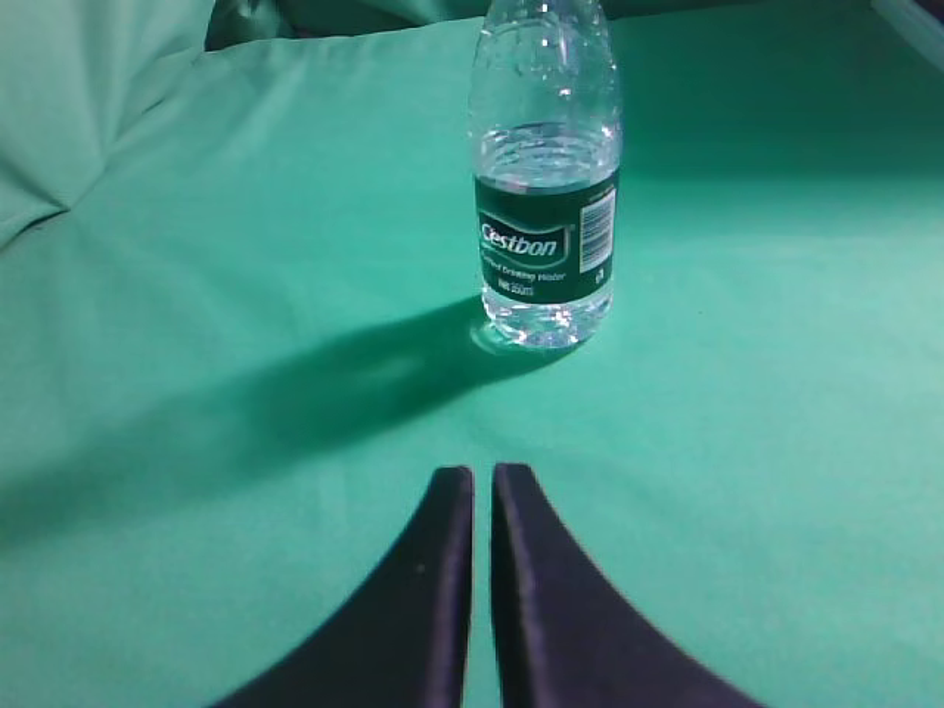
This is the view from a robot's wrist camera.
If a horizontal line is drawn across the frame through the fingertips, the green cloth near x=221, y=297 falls above it.
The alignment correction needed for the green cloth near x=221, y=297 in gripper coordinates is 13.7 cm to the left and 5.0 cm down.
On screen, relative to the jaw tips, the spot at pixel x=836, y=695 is lower.
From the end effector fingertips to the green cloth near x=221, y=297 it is 30.3 cm.
